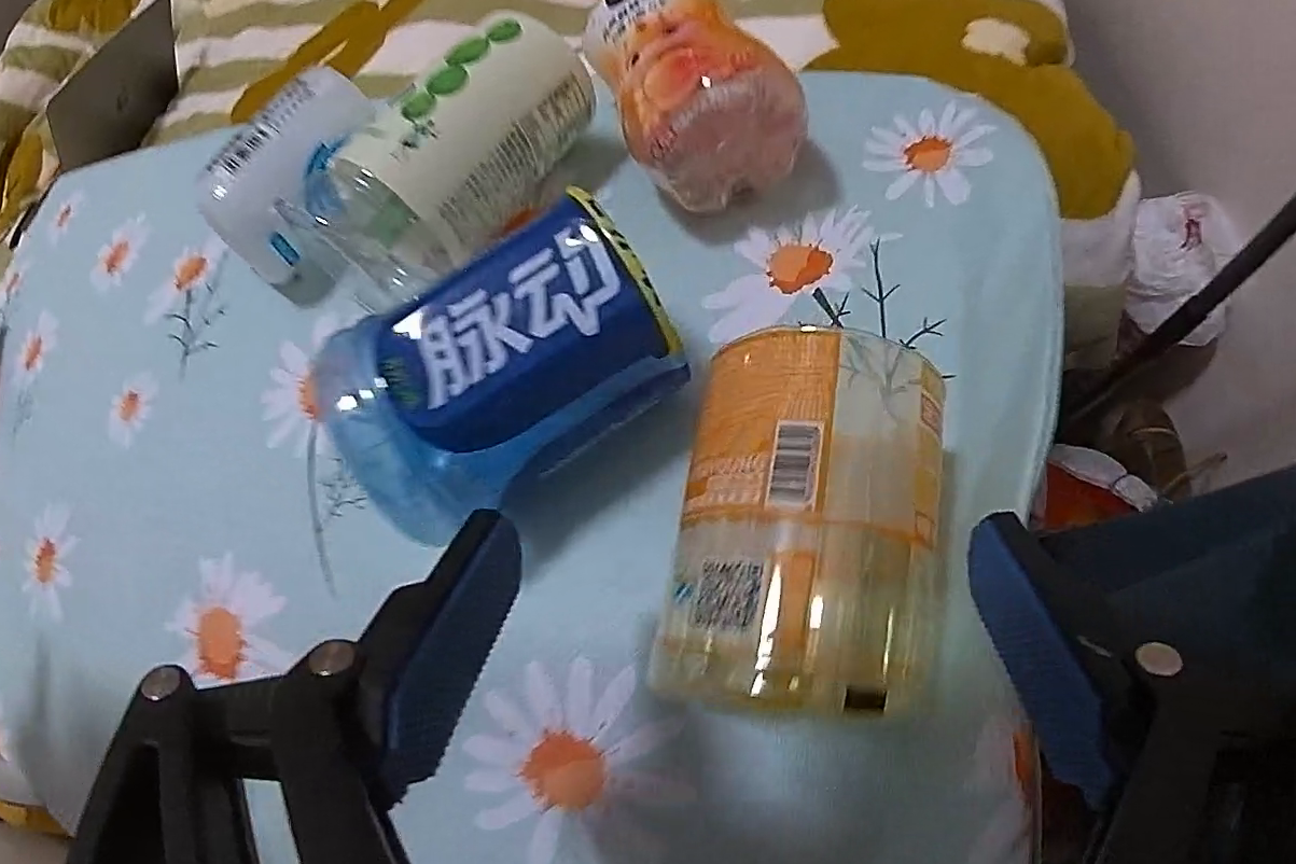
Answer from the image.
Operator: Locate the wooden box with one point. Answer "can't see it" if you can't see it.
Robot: can't see it
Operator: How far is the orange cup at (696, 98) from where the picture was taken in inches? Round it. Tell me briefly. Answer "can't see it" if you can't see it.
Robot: It's 7 inches away.
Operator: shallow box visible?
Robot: No
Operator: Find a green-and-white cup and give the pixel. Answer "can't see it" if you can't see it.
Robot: (470, 130)
